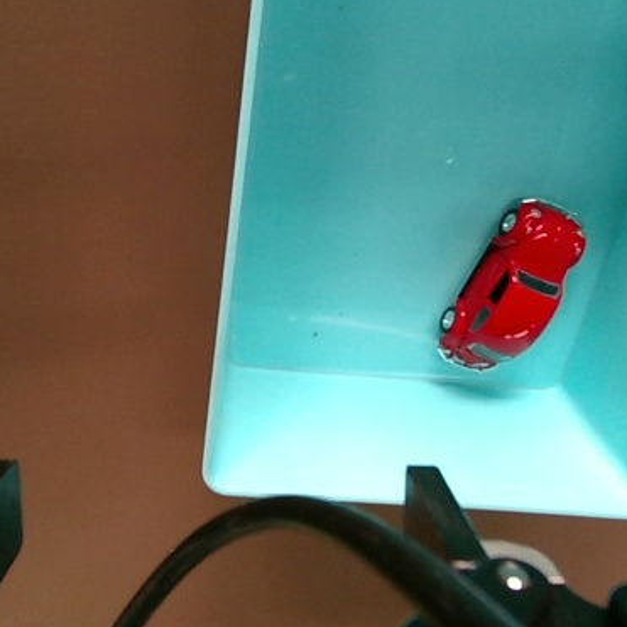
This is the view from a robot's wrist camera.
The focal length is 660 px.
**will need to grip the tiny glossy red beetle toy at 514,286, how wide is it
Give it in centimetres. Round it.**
About 5 centimetres

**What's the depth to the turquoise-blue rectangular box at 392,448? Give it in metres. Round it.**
About 0.36 metres

